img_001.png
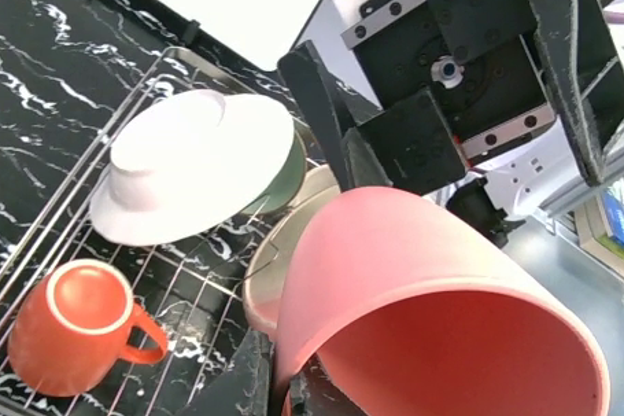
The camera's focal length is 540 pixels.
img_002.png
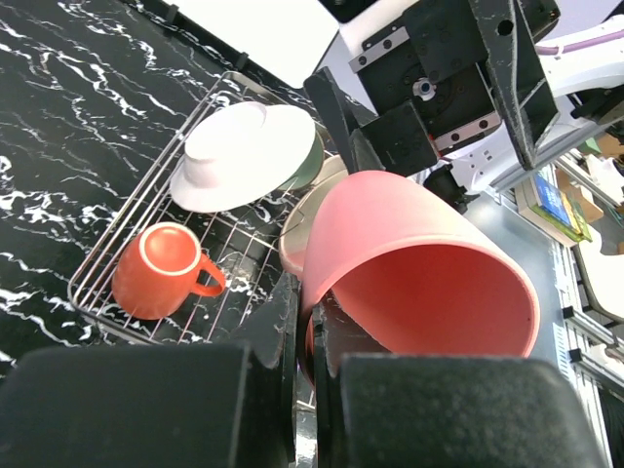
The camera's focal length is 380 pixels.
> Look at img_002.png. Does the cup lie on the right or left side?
right
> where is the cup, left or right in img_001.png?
right
